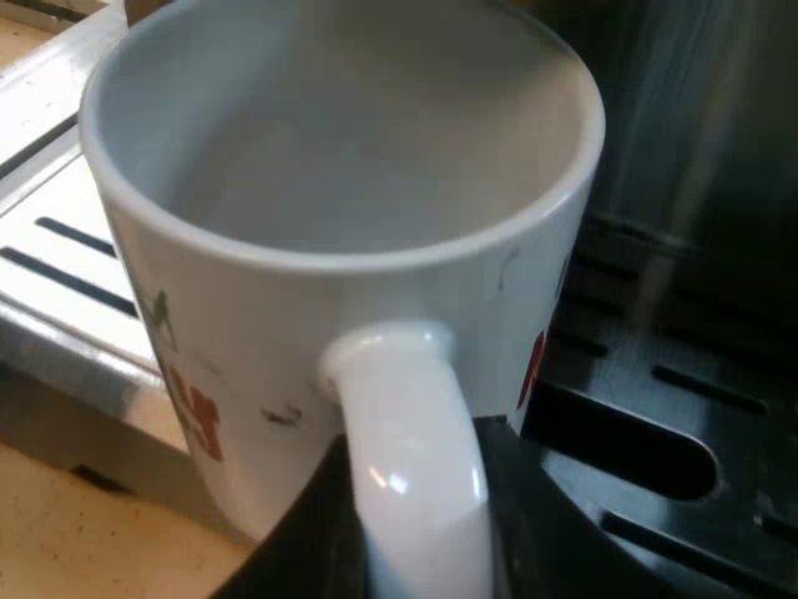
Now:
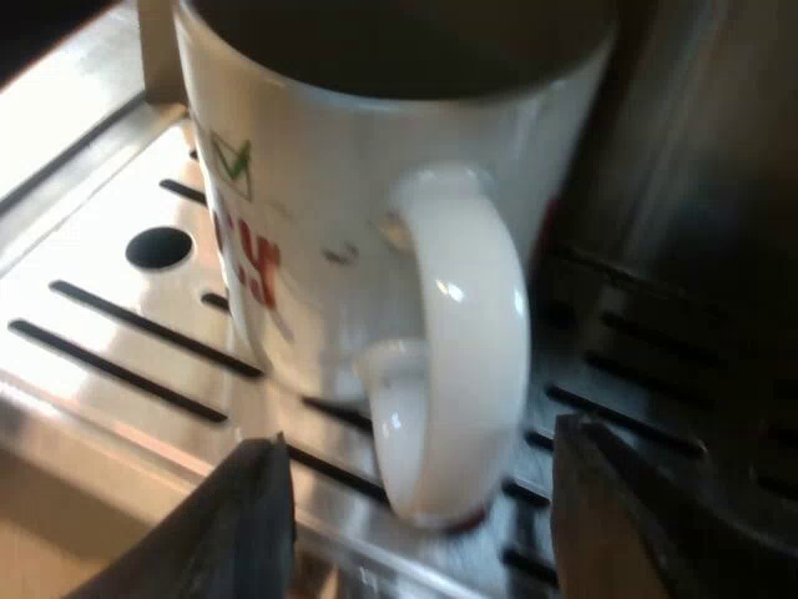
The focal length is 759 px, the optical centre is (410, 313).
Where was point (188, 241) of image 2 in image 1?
hidden
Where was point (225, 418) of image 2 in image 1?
hidden
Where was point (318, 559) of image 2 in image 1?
hidden
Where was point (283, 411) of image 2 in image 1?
hidden
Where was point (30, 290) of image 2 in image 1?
[20, 233]
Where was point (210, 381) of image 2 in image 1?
hidden
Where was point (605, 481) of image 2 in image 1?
on the gripper
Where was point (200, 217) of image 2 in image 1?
hidden
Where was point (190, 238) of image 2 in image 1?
hidden
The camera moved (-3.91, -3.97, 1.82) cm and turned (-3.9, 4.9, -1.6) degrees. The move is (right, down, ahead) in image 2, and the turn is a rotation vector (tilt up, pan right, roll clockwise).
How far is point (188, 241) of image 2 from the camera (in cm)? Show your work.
Match in image 1: hidden, so can't triangulate
Depth ≈ 23.3 cm
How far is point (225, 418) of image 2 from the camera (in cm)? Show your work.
Match in image 1: hidden, so can't triangulate
Depth ≈ 19.8 cm
